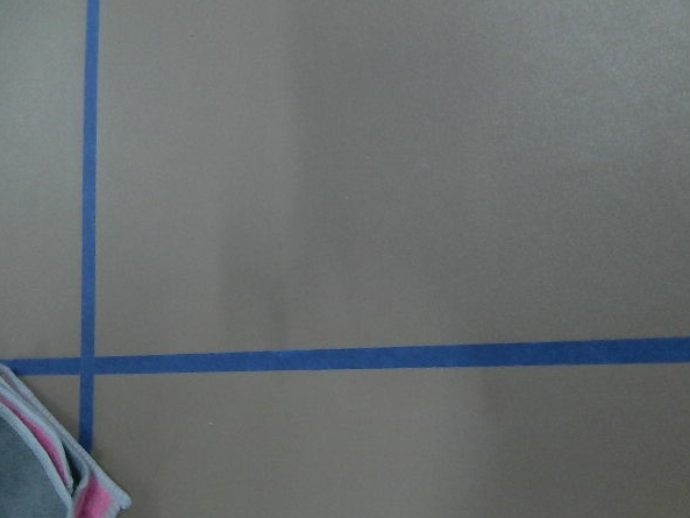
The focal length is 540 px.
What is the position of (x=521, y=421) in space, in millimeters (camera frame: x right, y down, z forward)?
(76, 70, 229)

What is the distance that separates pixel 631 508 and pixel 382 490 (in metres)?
0.10

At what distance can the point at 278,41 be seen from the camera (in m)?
0.29

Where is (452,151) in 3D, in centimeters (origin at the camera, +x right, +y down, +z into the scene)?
(5.0, -5.0, 25.3)

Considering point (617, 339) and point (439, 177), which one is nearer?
point (617, 339)

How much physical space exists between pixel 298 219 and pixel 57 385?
0.585ft

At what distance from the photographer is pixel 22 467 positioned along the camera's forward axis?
0.31 meters

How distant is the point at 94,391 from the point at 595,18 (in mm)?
320

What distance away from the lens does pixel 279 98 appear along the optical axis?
28.8 centimetres

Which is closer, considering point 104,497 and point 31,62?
point 104,497

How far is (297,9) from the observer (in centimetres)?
29.1

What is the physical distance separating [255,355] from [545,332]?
0.14 m

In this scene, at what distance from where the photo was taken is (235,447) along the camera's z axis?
27.3cm

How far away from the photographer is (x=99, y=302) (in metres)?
0.31

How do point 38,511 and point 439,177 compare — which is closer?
point 439,177

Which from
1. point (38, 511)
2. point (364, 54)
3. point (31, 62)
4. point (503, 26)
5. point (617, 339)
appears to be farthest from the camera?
point (31, 62)

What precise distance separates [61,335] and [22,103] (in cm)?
15.8

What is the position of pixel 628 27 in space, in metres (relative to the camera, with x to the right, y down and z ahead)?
(0.123, -0.101, 0.233)

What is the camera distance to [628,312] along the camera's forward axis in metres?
0.22

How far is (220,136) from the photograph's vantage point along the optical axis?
0.30m

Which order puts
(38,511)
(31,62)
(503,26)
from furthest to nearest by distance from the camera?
(31,62) → (38,511) → (503,26)

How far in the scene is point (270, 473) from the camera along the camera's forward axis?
26.5 cm

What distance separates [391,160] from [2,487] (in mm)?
292
